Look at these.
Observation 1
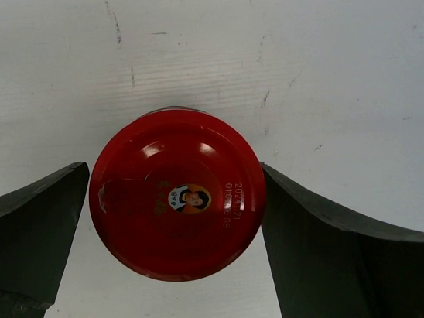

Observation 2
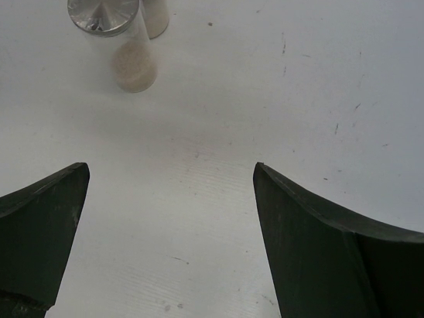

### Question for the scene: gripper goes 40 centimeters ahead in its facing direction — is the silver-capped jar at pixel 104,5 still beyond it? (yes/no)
No

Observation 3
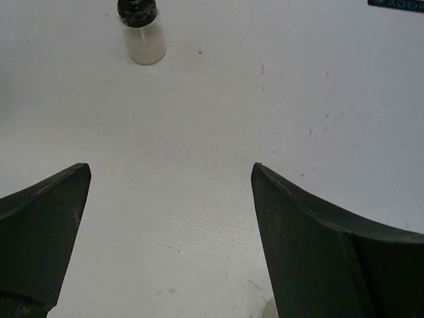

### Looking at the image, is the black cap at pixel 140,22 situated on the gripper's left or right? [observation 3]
Left

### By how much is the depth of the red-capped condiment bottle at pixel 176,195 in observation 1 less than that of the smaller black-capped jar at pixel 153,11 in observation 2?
28.4 centimeters

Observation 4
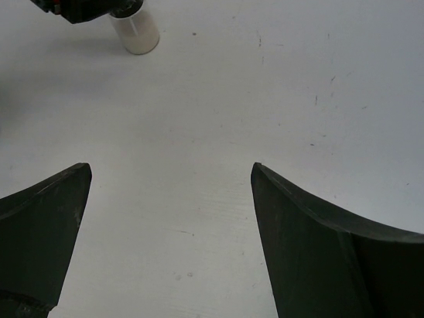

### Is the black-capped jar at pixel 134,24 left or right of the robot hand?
Left

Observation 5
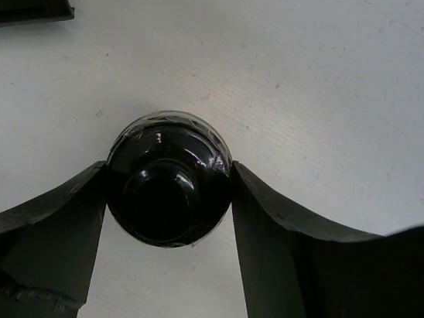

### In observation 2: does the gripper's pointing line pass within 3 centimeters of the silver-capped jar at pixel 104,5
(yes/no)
No

